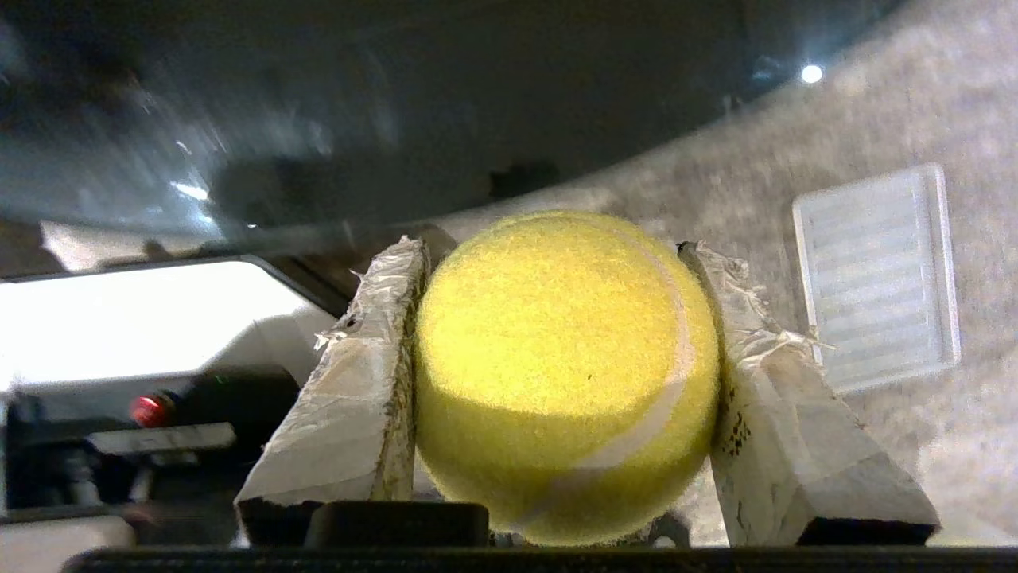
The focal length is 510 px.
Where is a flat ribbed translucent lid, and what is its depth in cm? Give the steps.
Position in the image: (876, 279)
Edges: (866, 179), (895, 381)
Apparent span = √((895 - 866)² + (381 - 179)²) = 204 px
Physical span ≈ 27.0 cm
Distance = focal length · physical span / apparent span = 510 · 27.0 / 204 = 67.5 cm
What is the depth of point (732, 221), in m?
0.65
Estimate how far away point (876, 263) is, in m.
0.65
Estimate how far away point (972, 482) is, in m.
0.69
